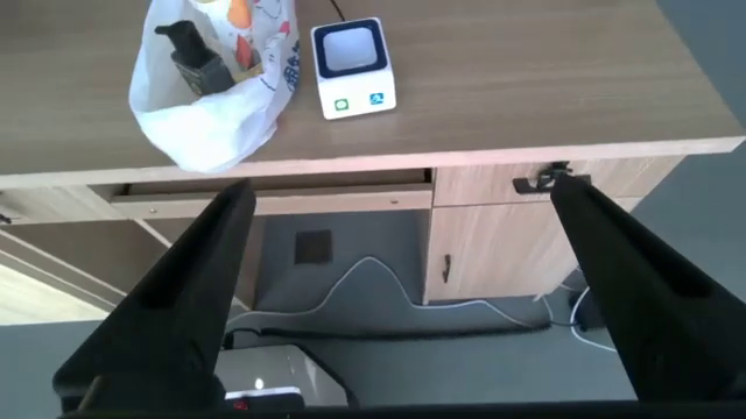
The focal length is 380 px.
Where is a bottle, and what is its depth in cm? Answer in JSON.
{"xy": [205, 73], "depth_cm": 42.0}
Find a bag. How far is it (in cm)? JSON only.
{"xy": [208, 129], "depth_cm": 40.1}
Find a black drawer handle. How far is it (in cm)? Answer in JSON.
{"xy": [521, 180], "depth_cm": 50.1}
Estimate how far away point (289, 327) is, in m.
1.066
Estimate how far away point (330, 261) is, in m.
1.163
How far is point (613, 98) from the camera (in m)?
0.474
